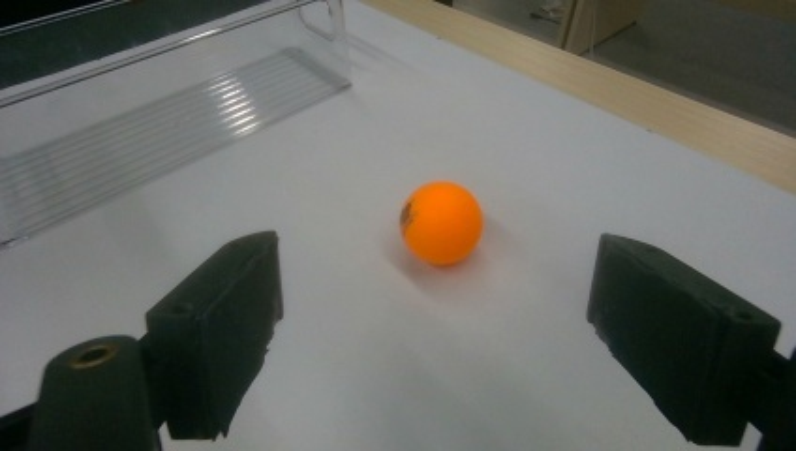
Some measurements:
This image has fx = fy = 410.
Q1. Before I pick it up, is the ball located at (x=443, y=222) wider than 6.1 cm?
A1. no

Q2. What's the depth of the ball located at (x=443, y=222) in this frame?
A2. The camera is 189 mm from the ball located at (x=443, y=222).

